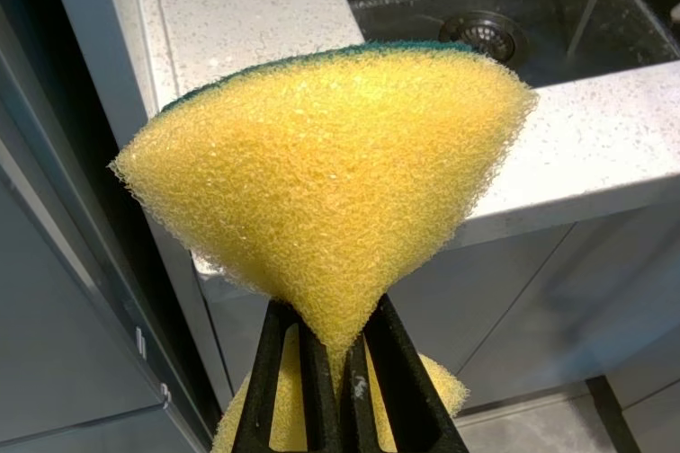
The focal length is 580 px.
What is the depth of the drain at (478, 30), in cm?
79.4
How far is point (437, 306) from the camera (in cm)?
55.8
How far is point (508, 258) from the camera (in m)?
0.50
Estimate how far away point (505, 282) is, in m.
0.55
